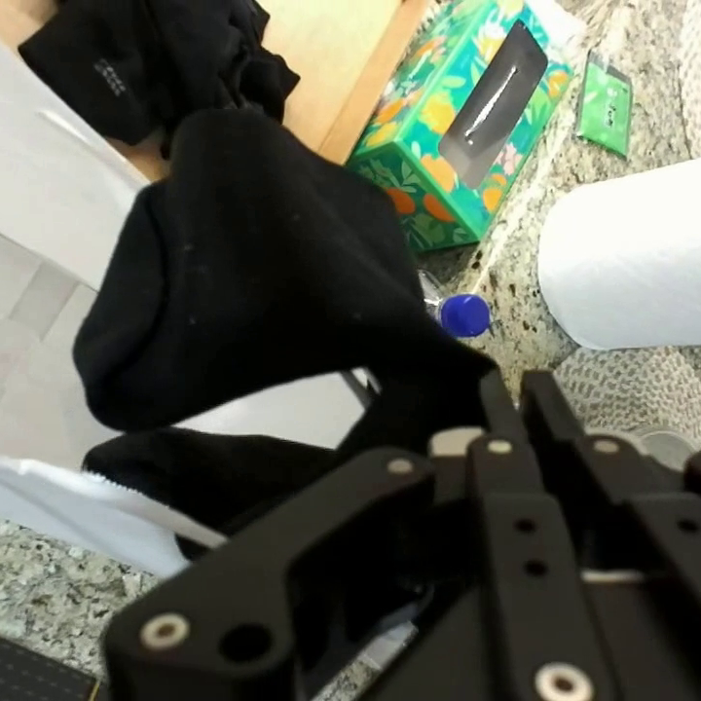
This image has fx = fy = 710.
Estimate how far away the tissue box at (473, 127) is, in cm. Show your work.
True span ≈ 13.9 cm
Edges: (390, 81), (526, 156)
Span in the image = √((526 − 390)² + (156 − 81)²) = 155 px
Distance from the camera = focal length × true span / span in the image = 710 × 13.9 / 155 = 63.7 cm
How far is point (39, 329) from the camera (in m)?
0.483
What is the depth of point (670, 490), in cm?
11.8
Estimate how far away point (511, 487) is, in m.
0.117
